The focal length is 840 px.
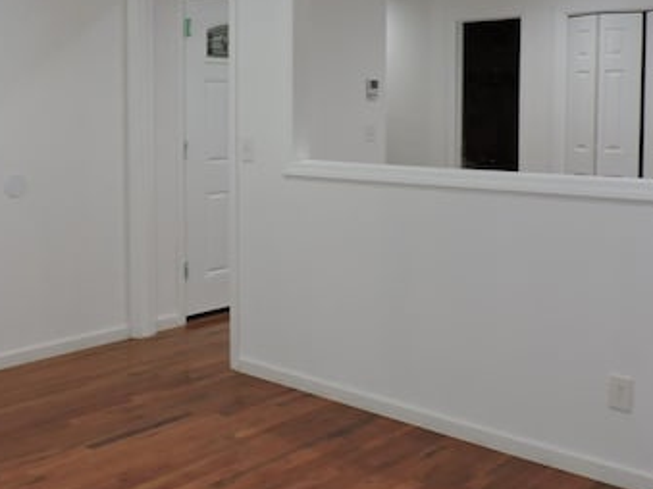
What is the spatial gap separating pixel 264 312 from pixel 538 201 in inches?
63.3

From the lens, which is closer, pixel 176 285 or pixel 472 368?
pixel 472 368

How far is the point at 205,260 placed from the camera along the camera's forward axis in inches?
215

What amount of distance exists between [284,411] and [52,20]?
7.87 ft

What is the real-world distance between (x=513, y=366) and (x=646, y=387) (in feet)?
1.71

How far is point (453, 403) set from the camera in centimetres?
365

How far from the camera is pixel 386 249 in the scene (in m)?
3.80

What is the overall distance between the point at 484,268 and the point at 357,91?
1.93 metres

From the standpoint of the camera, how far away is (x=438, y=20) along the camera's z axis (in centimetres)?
695

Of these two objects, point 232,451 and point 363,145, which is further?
point 363,145

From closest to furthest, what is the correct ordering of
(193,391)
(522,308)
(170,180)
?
(522,308)
(193,391)
(170,180)

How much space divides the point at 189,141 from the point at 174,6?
0.84 metres

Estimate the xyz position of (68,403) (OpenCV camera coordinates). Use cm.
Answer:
(-120, 73, 394)

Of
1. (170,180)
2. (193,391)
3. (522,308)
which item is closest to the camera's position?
(522,308)

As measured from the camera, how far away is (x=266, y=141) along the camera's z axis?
13.7ft

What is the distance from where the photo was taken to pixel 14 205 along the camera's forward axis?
4.36 m

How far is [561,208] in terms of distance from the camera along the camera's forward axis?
3.24 metres

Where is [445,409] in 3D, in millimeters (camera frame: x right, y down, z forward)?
(501, 689, 3682)

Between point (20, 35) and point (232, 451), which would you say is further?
point (20, 35)

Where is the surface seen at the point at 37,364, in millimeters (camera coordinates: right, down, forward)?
(-1544, 638, 4495)

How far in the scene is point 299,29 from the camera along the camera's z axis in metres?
3.99

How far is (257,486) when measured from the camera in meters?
3.13

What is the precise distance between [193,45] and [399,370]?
2.54 meters
